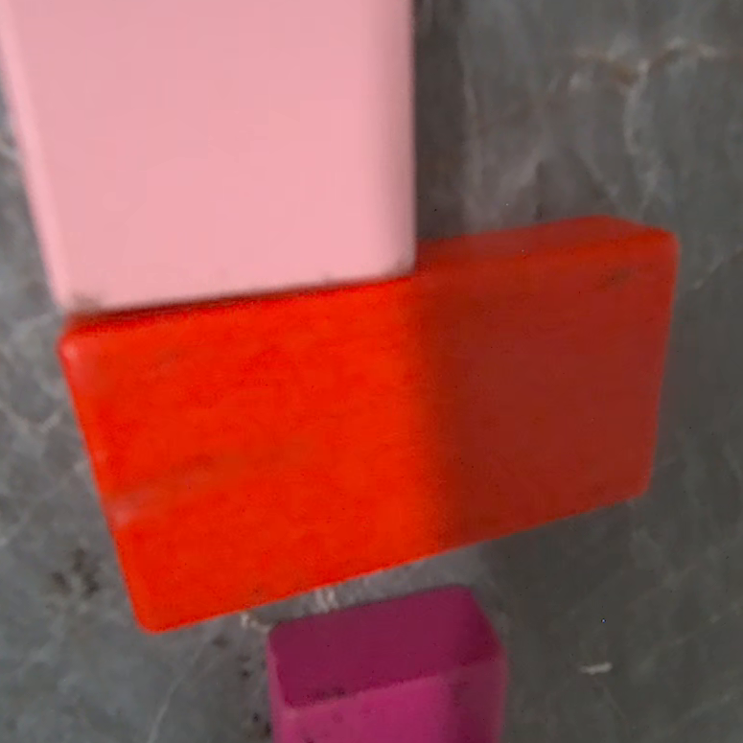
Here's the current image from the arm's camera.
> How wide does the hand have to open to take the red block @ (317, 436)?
0.027 m
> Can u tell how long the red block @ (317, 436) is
0.057 m
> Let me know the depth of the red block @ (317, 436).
0.058 m
